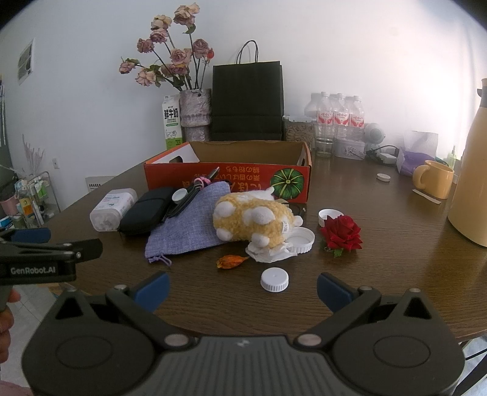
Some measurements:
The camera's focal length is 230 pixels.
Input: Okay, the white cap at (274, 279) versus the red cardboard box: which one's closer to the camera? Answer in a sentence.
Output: Between the white cap at (274, 279) and the red cardboard box, the lens is nearest to the white cap.
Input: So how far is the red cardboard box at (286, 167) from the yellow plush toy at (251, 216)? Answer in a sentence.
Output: The 3D distance between the red cardboard box at (286, 167) and the yellow plush toy at (251, 216) comes to 0.161 m.
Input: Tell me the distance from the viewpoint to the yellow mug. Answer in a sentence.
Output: The yellow mug has a depth from the camera of 0.420 m.
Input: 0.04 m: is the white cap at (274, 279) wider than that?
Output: no
